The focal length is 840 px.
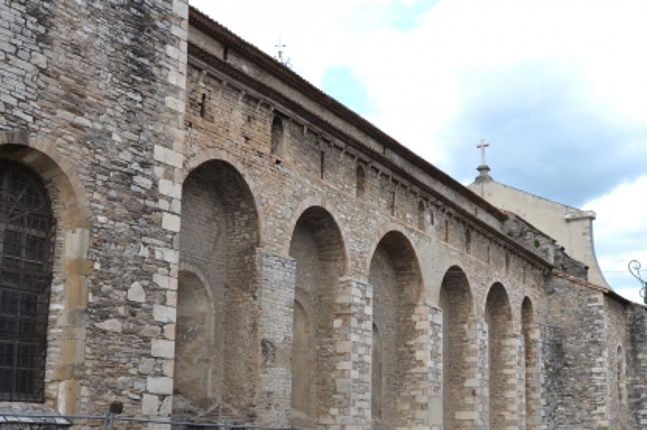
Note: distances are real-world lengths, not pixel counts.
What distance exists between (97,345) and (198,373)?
4428 mm

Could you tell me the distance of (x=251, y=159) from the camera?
53.1 ft

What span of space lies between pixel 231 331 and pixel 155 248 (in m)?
4.11

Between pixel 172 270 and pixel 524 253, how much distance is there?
21554 millimetres

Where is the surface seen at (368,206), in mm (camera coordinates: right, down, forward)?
(1098, -199, 20468)

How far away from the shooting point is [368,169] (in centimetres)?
2066

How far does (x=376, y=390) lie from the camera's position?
2226 centimetres

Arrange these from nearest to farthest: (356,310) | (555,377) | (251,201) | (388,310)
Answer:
(251,201)
(356,310)
(388,310)
(555,377)

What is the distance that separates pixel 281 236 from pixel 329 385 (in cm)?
408

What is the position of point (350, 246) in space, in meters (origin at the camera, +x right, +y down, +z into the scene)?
(0.61, 0.75, 19.43)

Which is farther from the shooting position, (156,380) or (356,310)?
(356,310)

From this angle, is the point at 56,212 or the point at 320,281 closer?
the point at 56,212

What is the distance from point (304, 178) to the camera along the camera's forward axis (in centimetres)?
1787

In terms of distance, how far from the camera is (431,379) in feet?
74.3

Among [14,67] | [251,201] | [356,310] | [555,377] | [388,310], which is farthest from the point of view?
[555,377]

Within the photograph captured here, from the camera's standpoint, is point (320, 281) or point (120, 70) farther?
point (320, 281)

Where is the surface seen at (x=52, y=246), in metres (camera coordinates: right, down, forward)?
(-3.75, 0.44, 11.46)

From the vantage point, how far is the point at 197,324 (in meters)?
15.7

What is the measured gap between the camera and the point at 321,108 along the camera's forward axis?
66.7 feet

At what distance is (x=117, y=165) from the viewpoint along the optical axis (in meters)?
12.1

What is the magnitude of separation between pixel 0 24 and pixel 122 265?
3.59 meters

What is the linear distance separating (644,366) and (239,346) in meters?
29.9

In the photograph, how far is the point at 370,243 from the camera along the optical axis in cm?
2028
